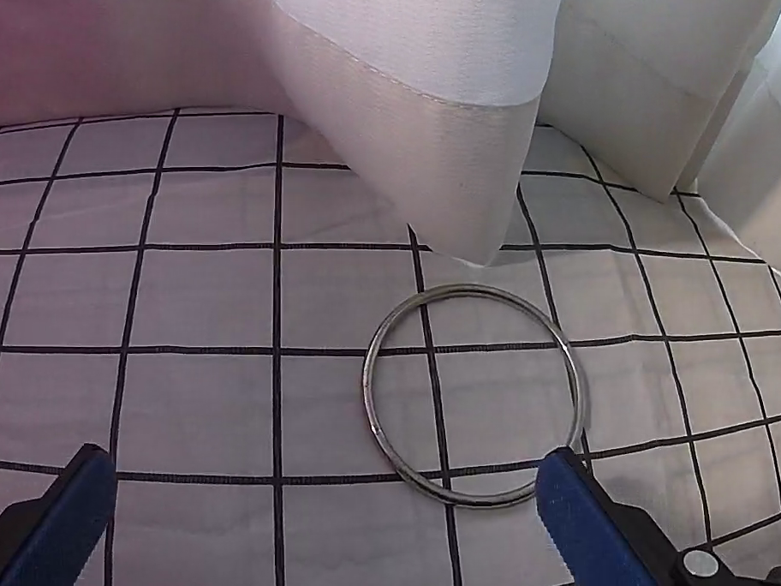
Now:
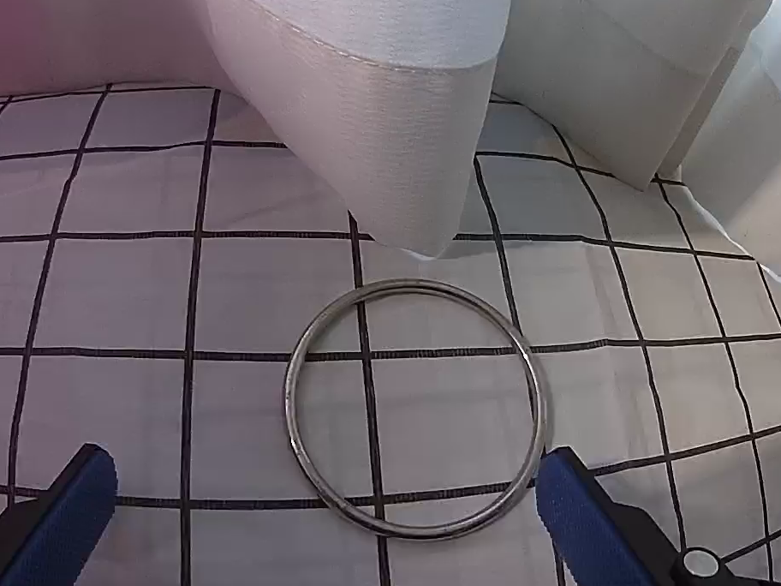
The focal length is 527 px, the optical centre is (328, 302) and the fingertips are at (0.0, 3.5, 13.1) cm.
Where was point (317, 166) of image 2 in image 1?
[379, 186]
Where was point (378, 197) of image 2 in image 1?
[435, 214]
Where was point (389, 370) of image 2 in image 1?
[450, 362]
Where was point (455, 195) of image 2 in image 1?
[503, 212]
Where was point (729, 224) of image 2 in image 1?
[740, 231]
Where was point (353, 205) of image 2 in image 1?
[412, 220]
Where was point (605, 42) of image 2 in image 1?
[629, 73]
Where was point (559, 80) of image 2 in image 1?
[588, 106]
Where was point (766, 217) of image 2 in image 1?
[773, 224]
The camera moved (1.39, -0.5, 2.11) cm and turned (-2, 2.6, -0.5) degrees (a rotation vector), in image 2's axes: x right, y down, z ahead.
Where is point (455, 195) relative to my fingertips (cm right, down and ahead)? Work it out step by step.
In image 1: (503, 212)
Lens distortion: too large to triangulate
Estimated depth ≈ 13.9 cm
Right of the camera ≈ 3.5 cm
Down from the camera ≈ -2.9 cm
From the fingertips = (right, down, depth) - fingertips = (3.5, -2.9, 13.9) - (0.0, 3.5, 13.1) = (3.5, -6.4, 0.8) cm
Would the fingertips close on that exact spot? no
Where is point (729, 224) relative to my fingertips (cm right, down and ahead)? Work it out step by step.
In image 1: (740, 231)
Lens distortion: too large to triangulate
Estimated depth ≈ 18.1 cm
Right of the camera ≈ 17.7 cm
Down from the camera ≈ -3.5 cm
From the fingertips = (right, down, depth) - fingertips = (17.7, -3.5, 18.1) - (0.0, 3.5, 13.1) = (17.7, -7.0, 5.0) cm
Would the fingertips close on that exact spot? no
